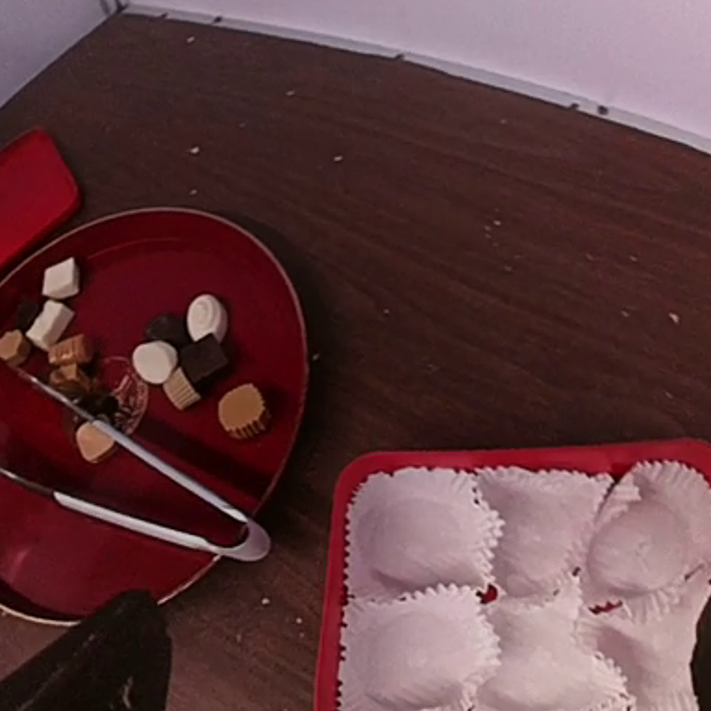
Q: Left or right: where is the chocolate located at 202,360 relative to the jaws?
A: left
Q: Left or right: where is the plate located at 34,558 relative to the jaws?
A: left
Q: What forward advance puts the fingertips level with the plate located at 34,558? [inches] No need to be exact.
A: 6
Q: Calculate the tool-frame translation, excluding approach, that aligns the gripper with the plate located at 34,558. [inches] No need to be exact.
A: left: 10, down: 7
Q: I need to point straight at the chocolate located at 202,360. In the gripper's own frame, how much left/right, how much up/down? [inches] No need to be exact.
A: left: 5, down: 4
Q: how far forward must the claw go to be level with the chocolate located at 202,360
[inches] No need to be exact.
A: 10
